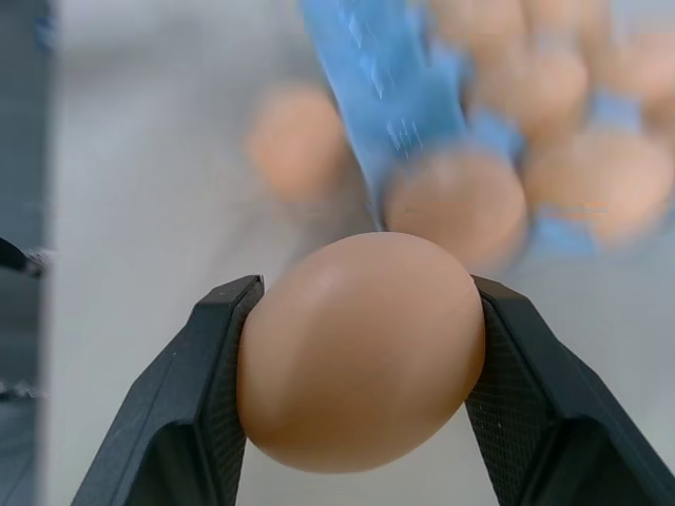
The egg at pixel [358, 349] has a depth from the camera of 0.069m.
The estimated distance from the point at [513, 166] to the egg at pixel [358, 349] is 0.100m.
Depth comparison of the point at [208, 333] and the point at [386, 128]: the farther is the point at [386, 128].
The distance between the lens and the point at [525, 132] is 0.151m.
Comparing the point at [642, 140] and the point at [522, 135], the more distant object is the point at [522, 135].
